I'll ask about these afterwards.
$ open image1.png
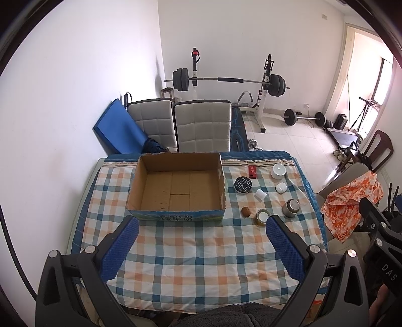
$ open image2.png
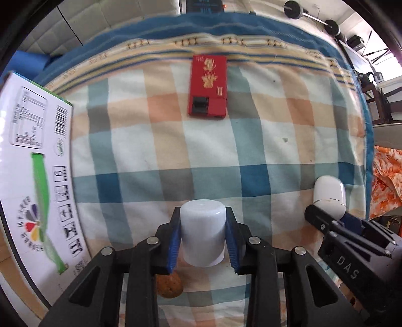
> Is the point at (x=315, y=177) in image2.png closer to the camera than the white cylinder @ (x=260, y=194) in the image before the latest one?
yes
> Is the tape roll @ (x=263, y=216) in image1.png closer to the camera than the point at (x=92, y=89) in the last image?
no
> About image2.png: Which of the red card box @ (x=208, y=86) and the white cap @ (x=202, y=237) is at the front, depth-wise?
the white cap
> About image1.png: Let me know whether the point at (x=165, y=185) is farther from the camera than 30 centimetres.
yes
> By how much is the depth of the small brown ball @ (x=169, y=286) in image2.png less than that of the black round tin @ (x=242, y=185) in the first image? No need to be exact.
49 centimetres
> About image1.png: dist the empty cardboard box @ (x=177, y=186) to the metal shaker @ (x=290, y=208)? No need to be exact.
47 centimetres
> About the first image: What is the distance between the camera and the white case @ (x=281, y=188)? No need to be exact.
61 centimetres
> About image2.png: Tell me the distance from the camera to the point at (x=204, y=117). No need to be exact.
14 centimetres
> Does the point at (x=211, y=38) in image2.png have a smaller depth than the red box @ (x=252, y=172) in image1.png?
yes
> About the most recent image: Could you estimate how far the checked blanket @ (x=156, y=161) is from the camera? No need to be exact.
14 centimetres
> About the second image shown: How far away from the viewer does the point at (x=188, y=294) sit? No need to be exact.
14 centimetres
